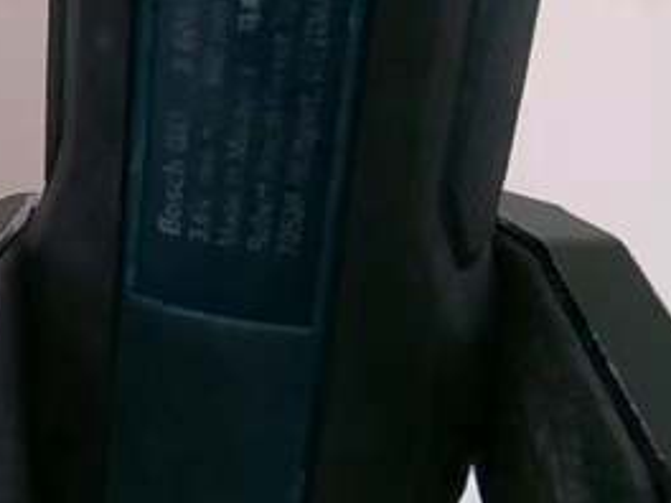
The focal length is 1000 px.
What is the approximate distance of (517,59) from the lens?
0.072m

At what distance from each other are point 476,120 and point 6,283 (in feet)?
0.120

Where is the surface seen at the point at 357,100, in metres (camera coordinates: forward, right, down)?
(0.065, 0.001, -0.010)

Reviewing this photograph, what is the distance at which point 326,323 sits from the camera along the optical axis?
0.071 metres

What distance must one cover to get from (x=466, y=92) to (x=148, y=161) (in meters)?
0.022

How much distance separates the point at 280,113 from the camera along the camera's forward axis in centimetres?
6.4

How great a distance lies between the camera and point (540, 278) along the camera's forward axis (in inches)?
3.03

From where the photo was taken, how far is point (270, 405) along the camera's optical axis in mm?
72

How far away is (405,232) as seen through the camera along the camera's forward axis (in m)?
0.071

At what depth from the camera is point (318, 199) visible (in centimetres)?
6.7

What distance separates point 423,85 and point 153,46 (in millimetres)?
18

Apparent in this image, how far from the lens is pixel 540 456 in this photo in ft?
0.261

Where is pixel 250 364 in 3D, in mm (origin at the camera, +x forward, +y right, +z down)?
(71, -6, 8)

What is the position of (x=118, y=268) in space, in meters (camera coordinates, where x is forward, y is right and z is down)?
(0.070, -0.015, 0.001)

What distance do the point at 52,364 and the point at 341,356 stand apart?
22mm

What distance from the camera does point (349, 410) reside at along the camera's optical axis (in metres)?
0.074
